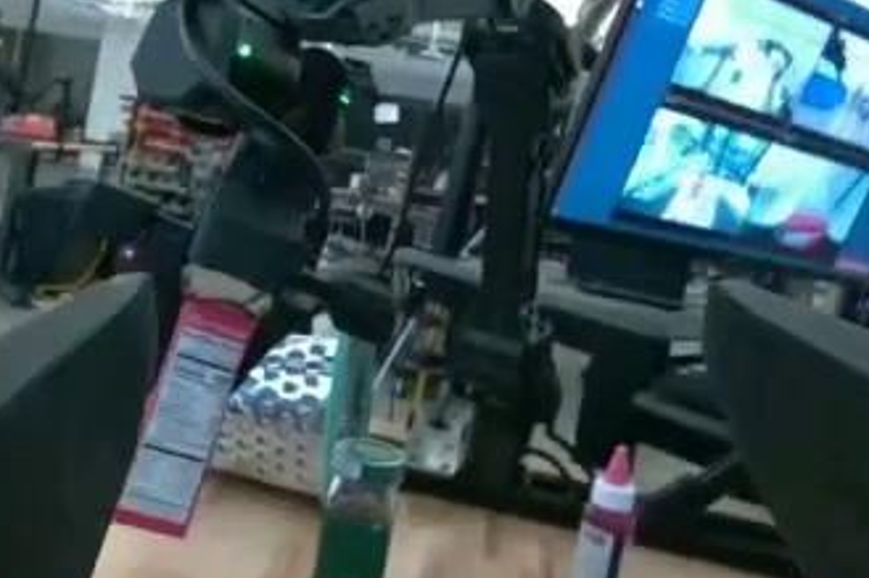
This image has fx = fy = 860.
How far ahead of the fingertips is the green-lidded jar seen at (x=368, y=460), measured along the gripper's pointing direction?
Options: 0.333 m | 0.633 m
0.333 m
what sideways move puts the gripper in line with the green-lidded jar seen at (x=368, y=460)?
0.004 m to the left
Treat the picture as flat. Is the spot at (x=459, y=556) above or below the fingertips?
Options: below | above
below
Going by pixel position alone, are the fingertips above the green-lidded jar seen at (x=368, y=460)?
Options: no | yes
yes
